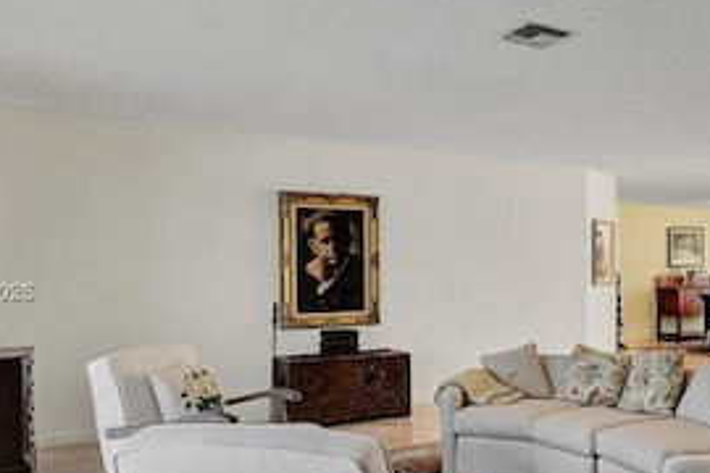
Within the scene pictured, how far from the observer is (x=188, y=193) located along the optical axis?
6.84 metres

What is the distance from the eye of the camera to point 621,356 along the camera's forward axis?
4.72 metres

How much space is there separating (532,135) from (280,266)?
95.7 inches

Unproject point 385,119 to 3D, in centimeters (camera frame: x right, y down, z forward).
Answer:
(27, -88, 615)

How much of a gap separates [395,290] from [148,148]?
2388mm

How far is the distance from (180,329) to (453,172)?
2.92 meters

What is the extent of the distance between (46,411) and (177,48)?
3211 mm

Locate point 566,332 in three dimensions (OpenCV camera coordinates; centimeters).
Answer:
(234, 105, 840)

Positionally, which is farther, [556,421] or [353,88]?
[353,88]

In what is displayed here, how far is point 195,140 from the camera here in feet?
22.6

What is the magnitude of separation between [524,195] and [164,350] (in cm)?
467

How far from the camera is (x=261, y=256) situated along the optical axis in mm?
7052

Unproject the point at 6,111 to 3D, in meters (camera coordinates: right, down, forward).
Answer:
(-2.37, -0.86, 6.44)

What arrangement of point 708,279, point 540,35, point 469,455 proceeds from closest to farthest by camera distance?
point 540,35 < point 469,455 < point 708,279

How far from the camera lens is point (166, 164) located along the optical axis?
268 inches

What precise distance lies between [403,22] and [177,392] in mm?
2037

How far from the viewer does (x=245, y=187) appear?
7.01 metres

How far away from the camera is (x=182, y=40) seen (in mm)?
4405

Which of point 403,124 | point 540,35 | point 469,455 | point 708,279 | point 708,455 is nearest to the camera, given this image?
point 708,455

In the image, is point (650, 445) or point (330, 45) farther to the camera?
point (330, 45)

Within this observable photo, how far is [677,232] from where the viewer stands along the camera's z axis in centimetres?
1344

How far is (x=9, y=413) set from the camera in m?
5.22
